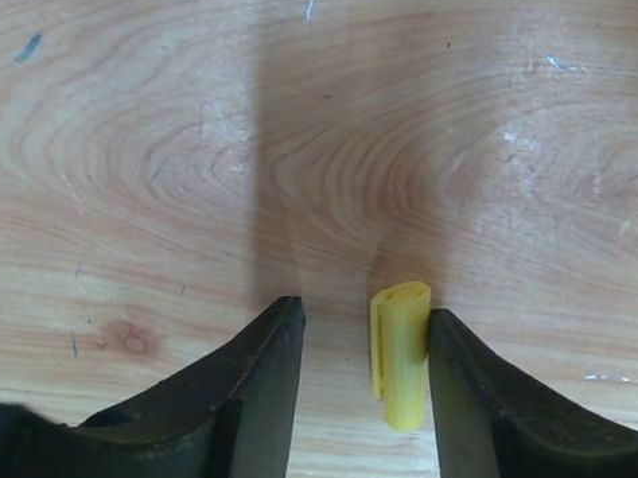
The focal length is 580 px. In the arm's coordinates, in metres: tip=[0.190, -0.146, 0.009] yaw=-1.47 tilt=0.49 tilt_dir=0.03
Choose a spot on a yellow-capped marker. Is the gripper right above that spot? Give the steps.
Yellow-capped marker: pixel (400, 303)
Where the gripper would land: (362, 315)
Gap right in the image ≈ 0.010 m
Gap up in the image ≈ 0.006 m
Image right, in the arm's axes = (cos(yaw), sin(yaw)) = (cos(-1.47), sin(-1.47)) = (0.101, -0.995)
Image up, in the arm's axes = (-sin(yaw), cos(yaw)) = (0.995, 0.101)
Move = gap right × image right + gap up × image up = 0.010 × (0.101, -0.995) + 0.006 × (0.995, 0.101) = (0.007, -0.009) m
Target = tip + move = (0.190, -0.146) + (0.007, -0.009) = (0.197, -0.155) m
Length of the move = √(0.007² + (-0.009)²) = 0.011 m
Lined up (within 0.02 m)? 0.011 < 0.02, so yes
